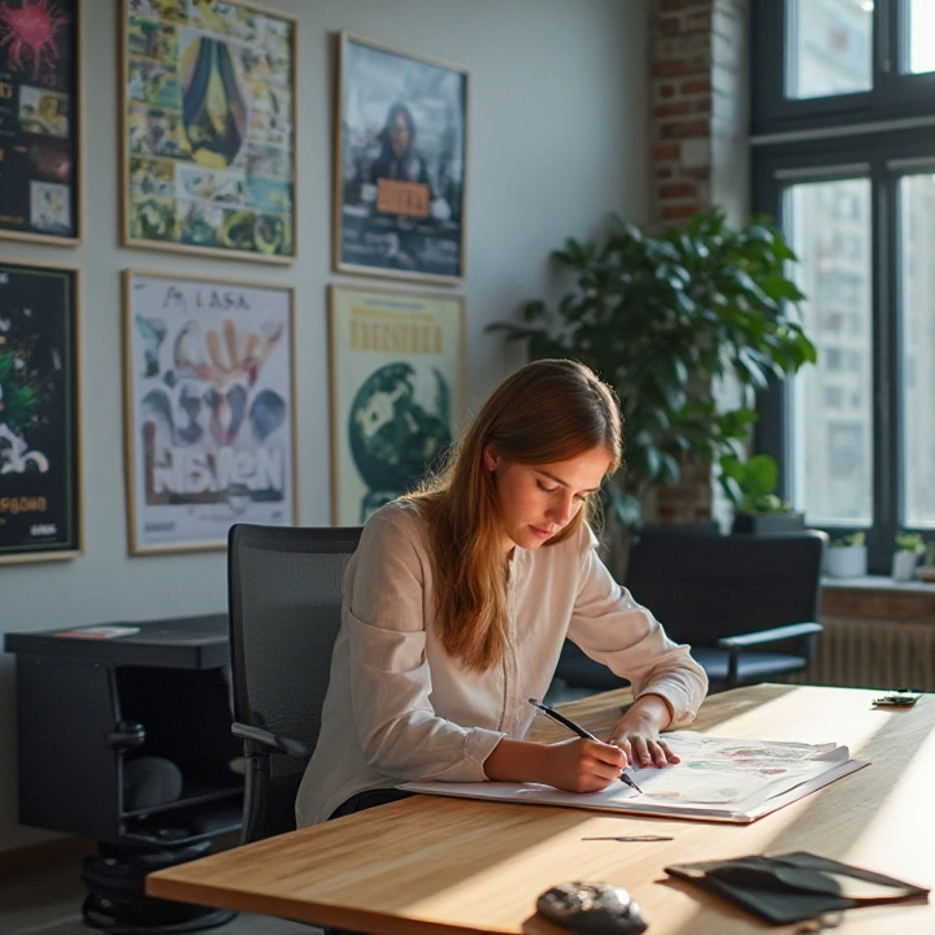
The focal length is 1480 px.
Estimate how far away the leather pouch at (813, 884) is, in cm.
136.1
